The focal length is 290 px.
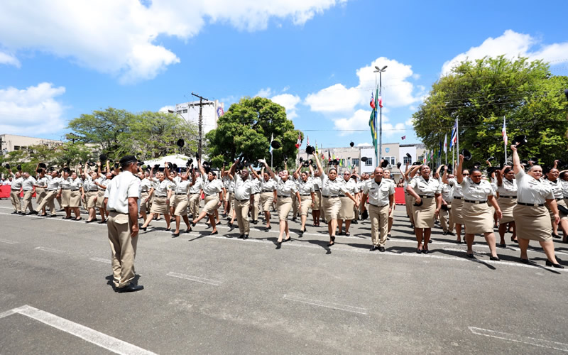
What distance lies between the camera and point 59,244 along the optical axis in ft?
24.4

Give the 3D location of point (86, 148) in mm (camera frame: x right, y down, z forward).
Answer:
(-26146, -3802, 38781)

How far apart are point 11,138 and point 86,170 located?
77525 millimetres

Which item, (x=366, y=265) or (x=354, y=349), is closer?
(x=354, y=349)

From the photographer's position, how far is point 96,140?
130 feet

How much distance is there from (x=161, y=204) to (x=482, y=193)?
891cm

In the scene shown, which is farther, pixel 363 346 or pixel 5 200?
pixel 5 200

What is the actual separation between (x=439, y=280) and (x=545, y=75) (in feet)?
118

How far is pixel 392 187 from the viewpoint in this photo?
6.86 meters

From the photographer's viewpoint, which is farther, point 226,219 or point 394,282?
point 226,219

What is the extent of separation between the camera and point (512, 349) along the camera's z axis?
2.83 metres

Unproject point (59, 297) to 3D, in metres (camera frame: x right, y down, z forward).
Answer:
(-3.14, 1.69, 4.11)

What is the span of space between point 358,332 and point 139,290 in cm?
320

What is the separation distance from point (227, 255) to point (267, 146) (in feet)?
92.7

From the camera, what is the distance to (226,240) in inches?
313

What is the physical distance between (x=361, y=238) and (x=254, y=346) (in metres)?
6.01

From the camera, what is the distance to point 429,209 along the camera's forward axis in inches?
258

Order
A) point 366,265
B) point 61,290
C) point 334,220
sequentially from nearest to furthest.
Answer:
1. point 61,290
2. point 366,265
3. point 334,220

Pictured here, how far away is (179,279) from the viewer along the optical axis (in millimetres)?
4836

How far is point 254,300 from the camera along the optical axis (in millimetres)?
3959

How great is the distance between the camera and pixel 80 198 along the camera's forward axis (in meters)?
12.4

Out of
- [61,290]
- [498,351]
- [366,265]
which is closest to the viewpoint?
[498,351]

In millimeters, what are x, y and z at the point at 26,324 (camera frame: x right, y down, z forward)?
(-2974, 1694, 3389)
